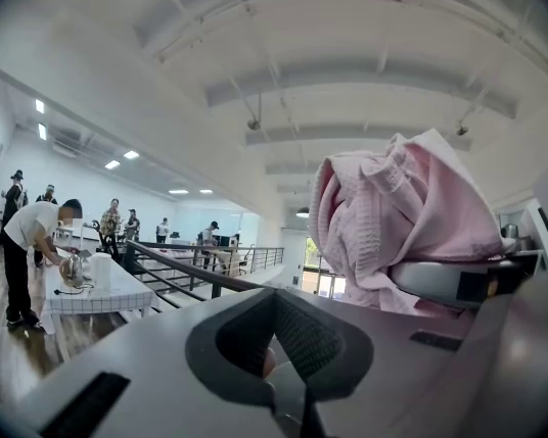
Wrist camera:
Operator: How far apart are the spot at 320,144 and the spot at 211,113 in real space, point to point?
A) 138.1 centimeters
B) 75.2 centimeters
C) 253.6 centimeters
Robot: C
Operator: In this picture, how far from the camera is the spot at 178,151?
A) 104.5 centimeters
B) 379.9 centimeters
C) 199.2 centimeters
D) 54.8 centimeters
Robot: C
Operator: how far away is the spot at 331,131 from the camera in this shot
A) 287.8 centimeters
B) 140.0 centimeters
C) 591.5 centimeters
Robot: A
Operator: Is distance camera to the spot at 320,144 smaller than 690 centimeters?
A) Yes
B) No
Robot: A
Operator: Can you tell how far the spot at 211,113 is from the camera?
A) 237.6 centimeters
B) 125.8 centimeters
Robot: A
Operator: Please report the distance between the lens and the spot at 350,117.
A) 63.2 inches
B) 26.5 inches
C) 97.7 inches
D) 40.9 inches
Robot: C
